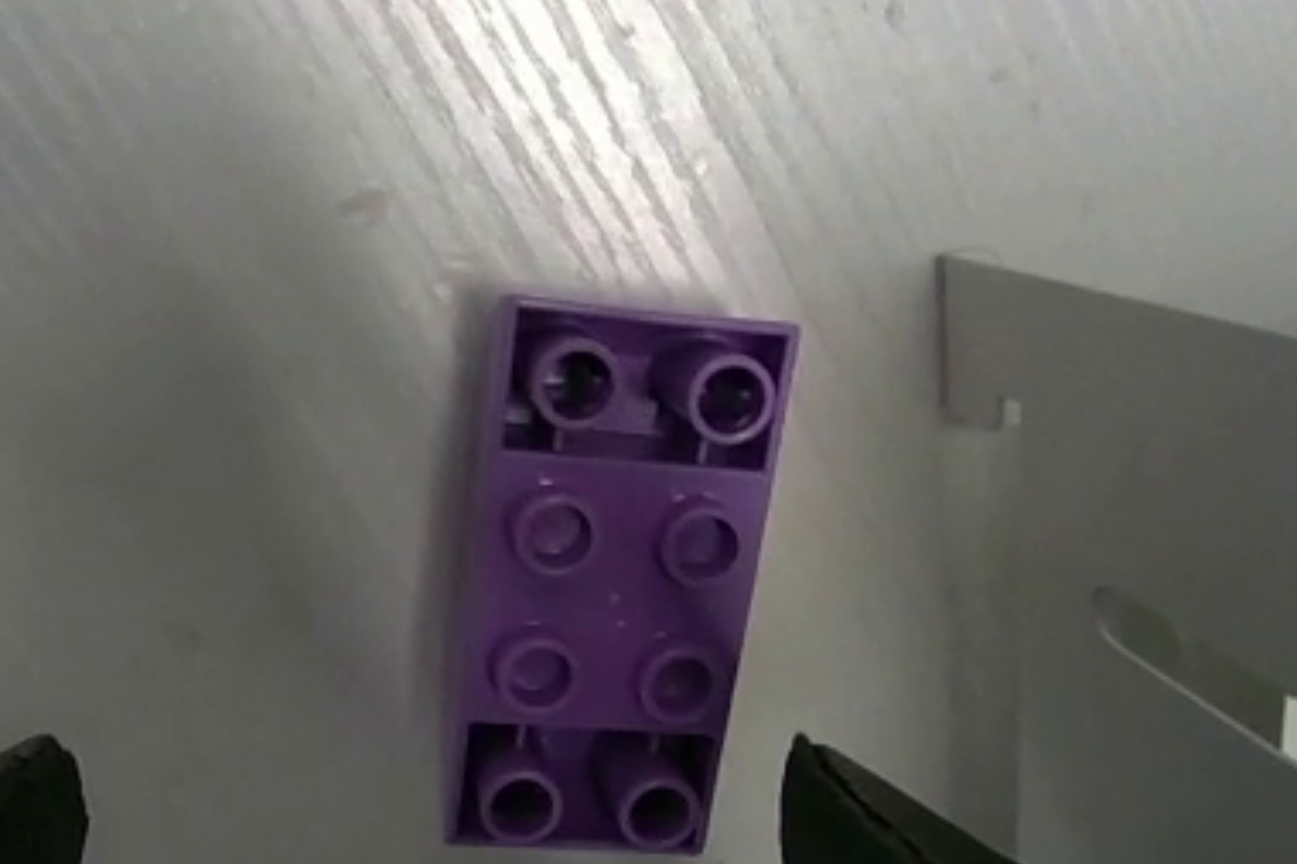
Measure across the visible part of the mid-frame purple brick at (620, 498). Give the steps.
Real size ≈ 6.2 cm
Edges: (580, 849), (642, 309)
Apparent size = √((642 − 580)² + (849 − 309)²) = 544 px
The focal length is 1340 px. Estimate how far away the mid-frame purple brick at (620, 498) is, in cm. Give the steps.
Depth = focal length × real size ÷ apparent size = 1340 × 6.2 ÷ 544 = 15.3 cm
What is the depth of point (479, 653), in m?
0.149
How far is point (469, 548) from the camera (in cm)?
16.3
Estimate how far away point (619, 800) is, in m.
0.153
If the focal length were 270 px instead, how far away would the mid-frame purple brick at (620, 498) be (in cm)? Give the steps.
Depth = focal length × real size ÷ apparent size = 270 × 6.2 ÷ 544 = 3.1 cm
